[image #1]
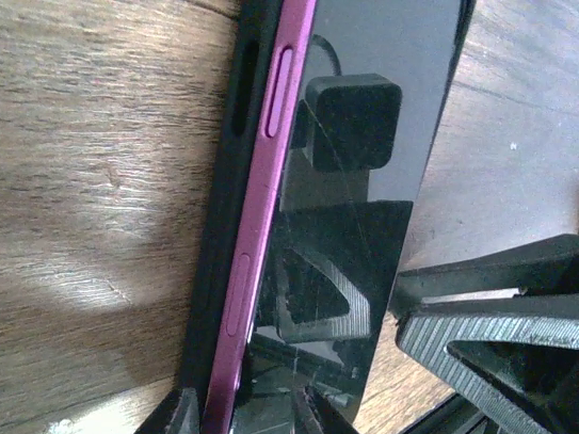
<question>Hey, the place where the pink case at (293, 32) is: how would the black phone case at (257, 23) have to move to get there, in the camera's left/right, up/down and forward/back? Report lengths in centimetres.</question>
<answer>Right: 0.7 centimetres, down: 0.3 centimetres, back: 0.2 centimetres</answer>
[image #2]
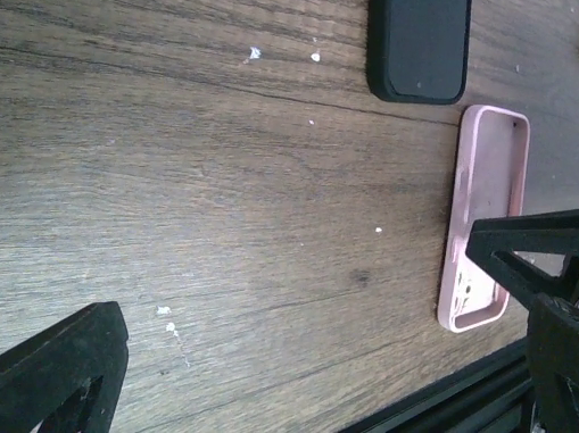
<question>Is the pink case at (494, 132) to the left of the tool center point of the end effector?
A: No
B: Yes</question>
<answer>A</answer>
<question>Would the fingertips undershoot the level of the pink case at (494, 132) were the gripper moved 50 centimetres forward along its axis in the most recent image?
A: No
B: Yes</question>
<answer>A</answer>
